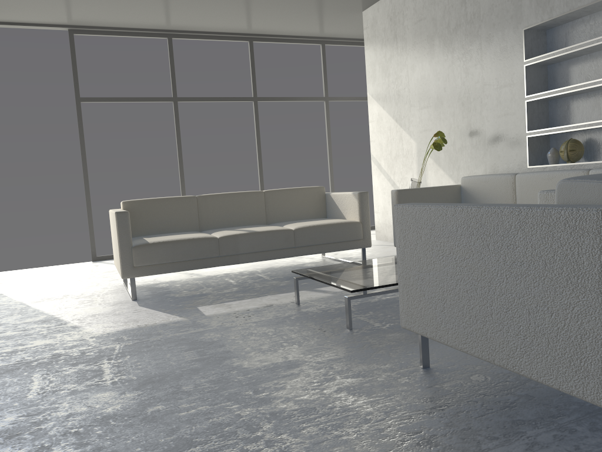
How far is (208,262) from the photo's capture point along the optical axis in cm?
361

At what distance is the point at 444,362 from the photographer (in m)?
1.91

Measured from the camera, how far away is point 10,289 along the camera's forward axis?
4.22 m

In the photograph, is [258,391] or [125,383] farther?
[125,383]

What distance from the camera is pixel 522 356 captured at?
4.36 feet

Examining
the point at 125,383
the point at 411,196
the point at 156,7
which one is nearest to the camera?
the point at 125,383

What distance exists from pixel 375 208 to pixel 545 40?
252 centimetres

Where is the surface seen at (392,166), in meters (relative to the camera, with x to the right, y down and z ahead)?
(0.95, -0.62, 5.43)

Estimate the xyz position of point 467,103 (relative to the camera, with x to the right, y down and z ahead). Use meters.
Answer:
(1.38, -1.01, 4.31)

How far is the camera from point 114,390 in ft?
6.12

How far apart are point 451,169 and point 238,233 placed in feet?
6.70

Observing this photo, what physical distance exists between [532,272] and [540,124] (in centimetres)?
293

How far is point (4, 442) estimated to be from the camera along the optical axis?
152 cm

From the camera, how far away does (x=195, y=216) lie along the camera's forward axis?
163 inches

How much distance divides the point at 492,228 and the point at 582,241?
10.6 inches

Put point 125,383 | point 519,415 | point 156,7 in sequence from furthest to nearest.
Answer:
point 156,7 → point 125,383 → point 519,415

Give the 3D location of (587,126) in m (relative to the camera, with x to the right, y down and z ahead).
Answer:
(1.83, -0.63, 3.33)

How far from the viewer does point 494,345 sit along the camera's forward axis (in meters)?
1.42

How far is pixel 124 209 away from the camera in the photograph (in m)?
3.94

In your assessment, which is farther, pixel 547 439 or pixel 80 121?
pixel 80 121

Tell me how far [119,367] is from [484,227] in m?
1.53

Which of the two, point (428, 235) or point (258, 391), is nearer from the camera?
point (428, 235)

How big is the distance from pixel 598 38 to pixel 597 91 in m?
0.40
